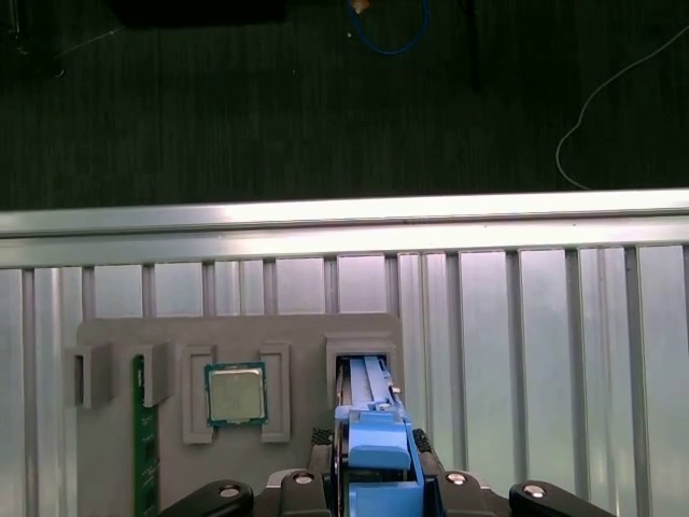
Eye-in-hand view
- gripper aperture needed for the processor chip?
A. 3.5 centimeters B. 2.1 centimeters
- A
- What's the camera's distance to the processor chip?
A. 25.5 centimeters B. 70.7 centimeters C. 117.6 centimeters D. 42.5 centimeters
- A
